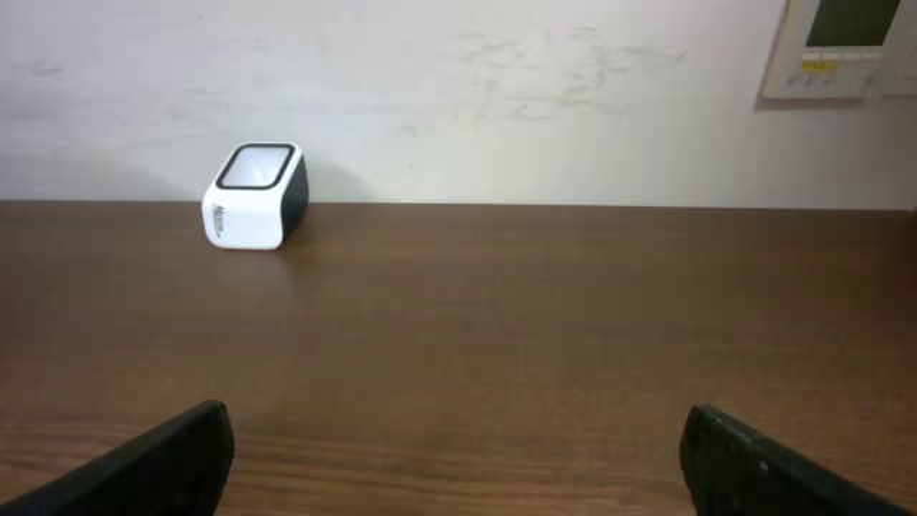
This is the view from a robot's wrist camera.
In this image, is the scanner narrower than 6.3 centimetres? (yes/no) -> No.
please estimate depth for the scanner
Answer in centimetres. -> 50.3
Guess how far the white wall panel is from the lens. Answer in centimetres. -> 51.9
